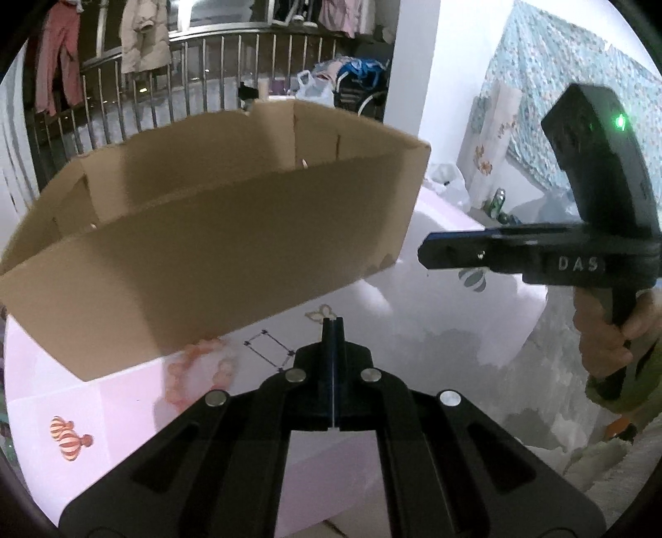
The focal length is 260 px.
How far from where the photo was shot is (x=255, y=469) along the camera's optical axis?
4.0 cm

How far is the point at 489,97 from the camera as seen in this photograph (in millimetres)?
1044

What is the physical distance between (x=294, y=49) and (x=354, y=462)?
252.4 centimetres

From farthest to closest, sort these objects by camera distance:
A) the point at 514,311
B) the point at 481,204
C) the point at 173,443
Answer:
the point at 481,204, the point at 514,311, the point at 173,443

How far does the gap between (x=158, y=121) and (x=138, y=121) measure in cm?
18.8

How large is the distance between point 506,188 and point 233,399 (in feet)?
5.70

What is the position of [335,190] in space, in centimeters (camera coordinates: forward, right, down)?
(13.2, 0.2, -3.9)

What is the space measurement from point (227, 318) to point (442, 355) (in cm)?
15.3

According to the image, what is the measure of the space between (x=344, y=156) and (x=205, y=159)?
0.17 m

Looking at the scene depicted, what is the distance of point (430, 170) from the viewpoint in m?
1.28

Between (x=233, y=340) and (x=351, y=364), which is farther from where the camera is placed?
(x=233, y=340)

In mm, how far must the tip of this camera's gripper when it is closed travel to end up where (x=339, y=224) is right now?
63

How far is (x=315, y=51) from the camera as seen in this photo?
1.72 meters

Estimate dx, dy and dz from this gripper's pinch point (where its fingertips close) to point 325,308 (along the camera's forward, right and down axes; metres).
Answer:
(0.060, -0.005, -0.001)

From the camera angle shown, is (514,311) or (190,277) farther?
(514,311)

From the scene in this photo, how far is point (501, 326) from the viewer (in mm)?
184

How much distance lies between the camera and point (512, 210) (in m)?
1.30

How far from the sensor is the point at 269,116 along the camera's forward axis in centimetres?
27.7

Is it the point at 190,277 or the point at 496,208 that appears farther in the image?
the point at 496,208

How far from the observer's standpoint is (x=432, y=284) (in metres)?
0.22

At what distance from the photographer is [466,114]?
121.2 centimetres

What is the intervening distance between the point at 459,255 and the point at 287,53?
94.94 inches

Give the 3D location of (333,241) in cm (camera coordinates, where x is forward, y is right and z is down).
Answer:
(16.0, 0.1, -1.4)

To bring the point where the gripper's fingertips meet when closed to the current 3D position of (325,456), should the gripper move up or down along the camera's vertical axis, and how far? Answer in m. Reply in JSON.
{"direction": "down", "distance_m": 0.074}

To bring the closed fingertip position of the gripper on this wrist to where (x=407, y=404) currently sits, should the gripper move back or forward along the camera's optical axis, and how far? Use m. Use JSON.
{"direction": "back", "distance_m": 0.067}

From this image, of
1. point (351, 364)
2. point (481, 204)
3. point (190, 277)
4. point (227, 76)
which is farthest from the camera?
point (227, 76)

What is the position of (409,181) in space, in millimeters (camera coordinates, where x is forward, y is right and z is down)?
(162, 53, -56)
